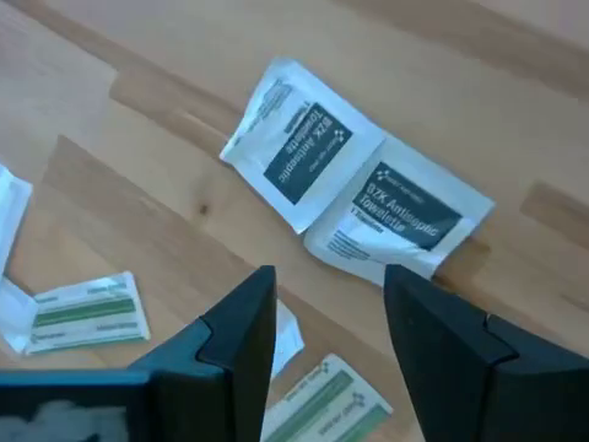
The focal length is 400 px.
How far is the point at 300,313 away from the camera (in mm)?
171

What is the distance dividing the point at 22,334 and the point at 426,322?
23.6 cm

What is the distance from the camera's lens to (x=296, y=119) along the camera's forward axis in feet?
0.531

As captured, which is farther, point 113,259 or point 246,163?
point 113,259

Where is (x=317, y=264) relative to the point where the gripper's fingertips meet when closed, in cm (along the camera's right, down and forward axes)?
(-0.3, 0.0, 5.8)

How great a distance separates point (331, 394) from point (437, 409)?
9.9cm

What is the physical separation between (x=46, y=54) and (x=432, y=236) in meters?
0.210

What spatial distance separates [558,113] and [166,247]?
16.8 cm

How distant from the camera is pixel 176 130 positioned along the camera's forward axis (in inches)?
7.23

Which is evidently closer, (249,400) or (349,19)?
(249,400)

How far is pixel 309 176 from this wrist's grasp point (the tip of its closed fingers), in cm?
6.3

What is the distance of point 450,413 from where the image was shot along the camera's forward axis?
7.2cm

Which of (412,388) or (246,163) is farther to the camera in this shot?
(246,163)

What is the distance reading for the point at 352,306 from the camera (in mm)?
163

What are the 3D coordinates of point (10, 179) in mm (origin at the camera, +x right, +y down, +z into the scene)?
(-156, -23, 221)

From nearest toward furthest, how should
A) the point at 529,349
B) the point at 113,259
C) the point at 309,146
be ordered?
the point at 529,349 → the point at 309,146 → the point at 113,259

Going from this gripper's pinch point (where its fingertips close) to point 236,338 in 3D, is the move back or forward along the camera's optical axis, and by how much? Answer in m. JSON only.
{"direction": "back", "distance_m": 0.042}

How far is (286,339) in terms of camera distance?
17.3 centimetres

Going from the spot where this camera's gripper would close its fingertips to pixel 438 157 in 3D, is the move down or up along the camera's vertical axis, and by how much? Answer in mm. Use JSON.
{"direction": "up", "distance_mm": 41}

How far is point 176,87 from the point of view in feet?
0.596

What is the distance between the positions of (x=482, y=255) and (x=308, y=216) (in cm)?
6.7

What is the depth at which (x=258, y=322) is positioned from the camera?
77 mm

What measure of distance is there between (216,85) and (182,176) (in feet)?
0.143

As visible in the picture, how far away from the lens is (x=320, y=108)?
0.158 metres

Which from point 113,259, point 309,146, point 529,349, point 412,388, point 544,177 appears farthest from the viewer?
point 113,259

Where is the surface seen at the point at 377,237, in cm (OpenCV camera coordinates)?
(3.1, 0.6, 15.2)

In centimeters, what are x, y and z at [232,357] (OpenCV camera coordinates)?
(-0.9, 2.1, 6.1)
